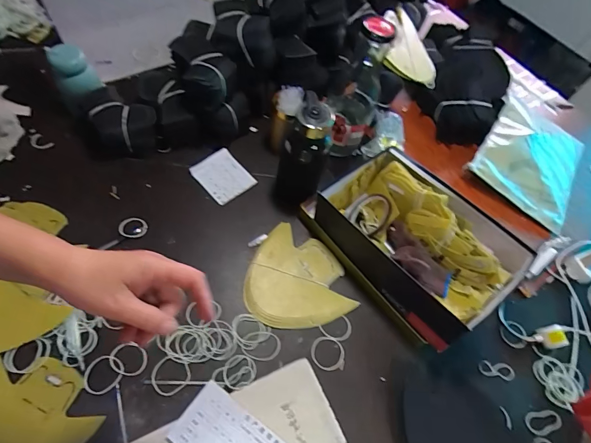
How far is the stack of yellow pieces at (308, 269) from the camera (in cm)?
70.3
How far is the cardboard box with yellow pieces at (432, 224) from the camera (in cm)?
70.1
